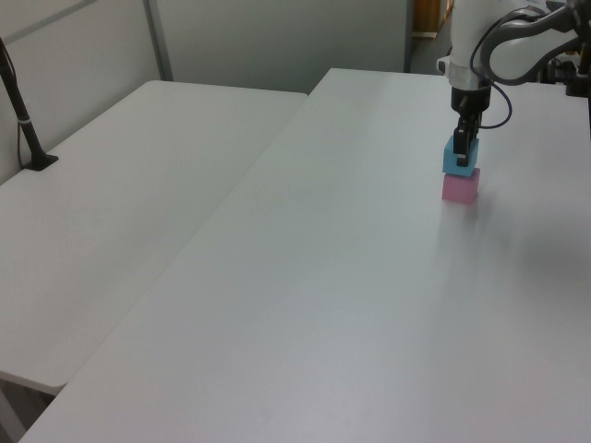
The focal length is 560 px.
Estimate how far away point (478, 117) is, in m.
1.155
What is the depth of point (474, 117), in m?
1.141
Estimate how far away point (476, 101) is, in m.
1.091
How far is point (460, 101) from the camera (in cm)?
110.4
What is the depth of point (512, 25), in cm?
92.5
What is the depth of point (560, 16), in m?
0.862
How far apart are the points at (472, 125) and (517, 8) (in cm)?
24.4
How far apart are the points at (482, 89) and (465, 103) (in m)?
0.040
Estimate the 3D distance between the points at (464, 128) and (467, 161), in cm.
9.2
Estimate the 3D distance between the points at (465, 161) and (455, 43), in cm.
25.4
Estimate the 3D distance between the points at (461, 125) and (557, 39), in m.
0.278
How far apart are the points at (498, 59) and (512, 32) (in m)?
0.045
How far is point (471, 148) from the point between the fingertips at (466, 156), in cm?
3.1
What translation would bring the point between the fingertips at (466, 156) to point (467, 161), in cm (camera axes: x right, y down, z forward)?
-0.9, 1.6, -3.6
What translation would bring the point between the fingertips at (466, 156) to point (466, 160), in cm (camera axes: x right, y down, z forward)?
-1.1, 1.2, -3.8
